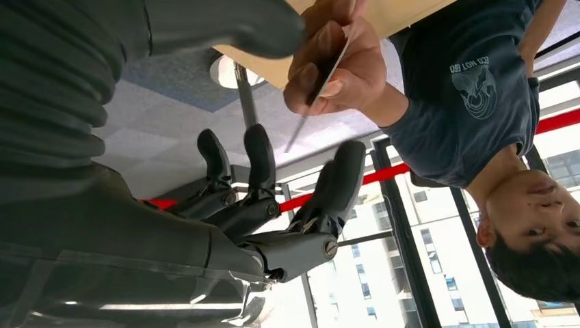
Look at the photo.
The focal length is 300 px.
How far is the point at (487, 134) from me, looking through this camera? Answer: About 55.5 centimeters
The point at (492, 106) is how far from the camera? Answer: About 55.3 centimeters
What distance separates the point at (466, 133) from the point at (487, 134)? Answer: About 4.4 centimeters
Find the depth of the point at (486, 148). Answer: About 56.0 centimeters
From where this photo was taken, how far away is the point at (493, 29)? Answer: About 57.7 centimeters
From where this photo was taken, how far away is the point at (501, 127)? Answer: About 55.8 centimeters
